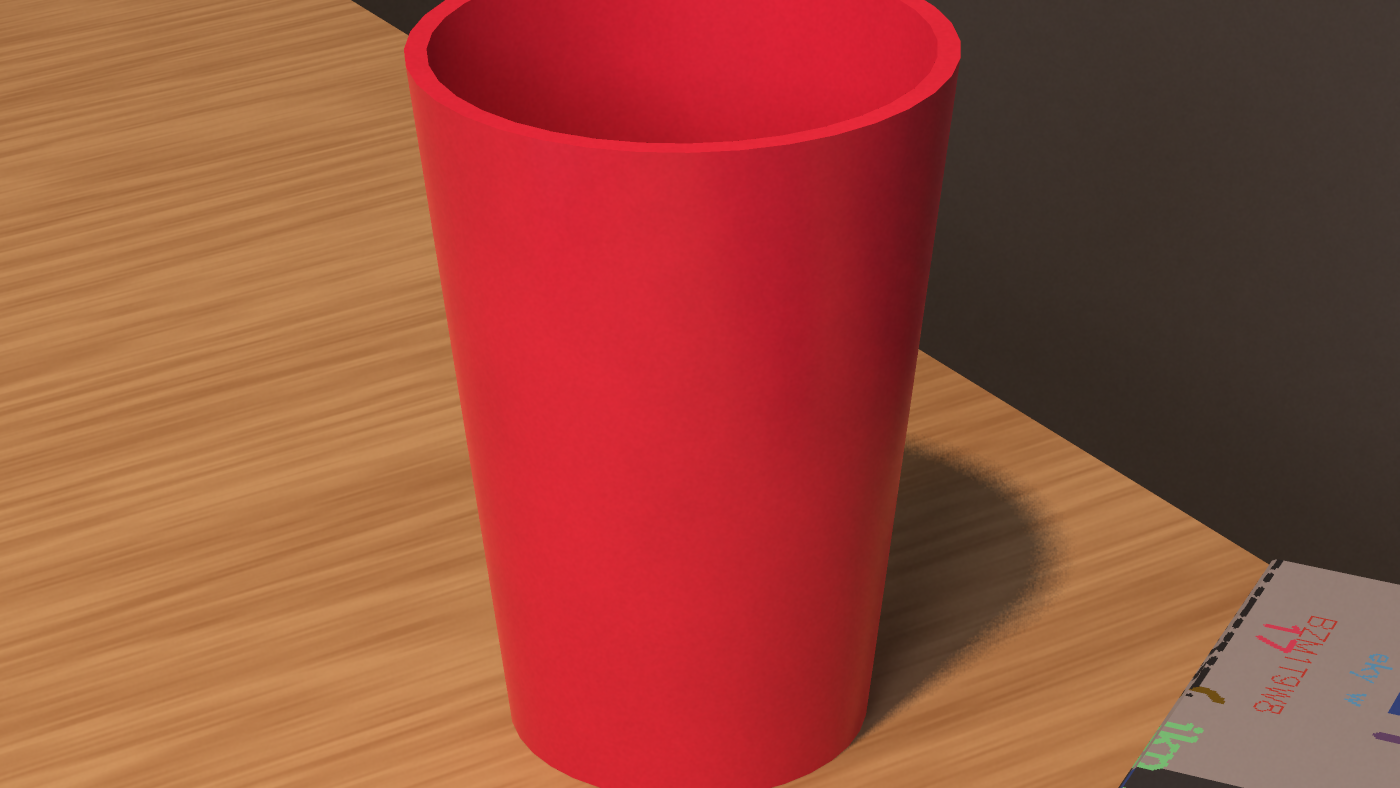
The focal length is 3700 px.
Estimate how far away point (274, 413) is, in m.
0.620
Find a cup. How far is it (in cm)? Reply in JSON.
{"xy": [685, 356], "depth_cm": 47.3}
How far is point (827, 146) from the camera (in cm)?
46.2
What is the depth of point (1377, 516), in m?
0.844
